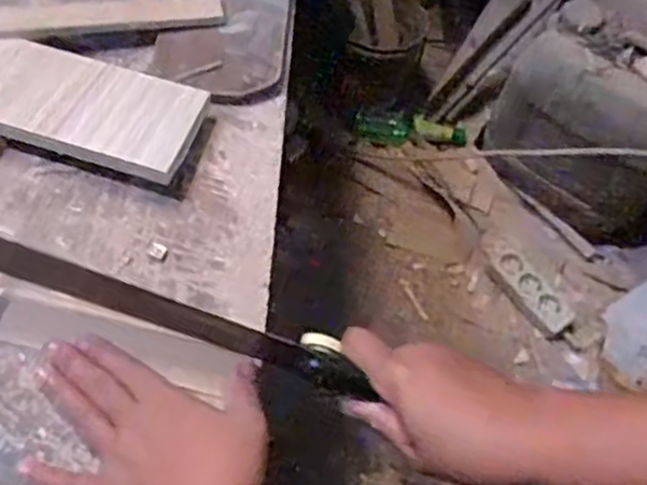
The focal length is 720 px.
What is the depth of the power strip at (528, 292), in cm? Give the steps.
Edge pixels: (483, 239), (566, 329)
Physical size: about 21.5 cm
Apparent size = sqrt((566 - 483)^2 + (329 - 239)^2) = 122 px
Distance from the camera = focal length * physical size / apparent size = 720 * 21.5 / 122 = 126.9 cm
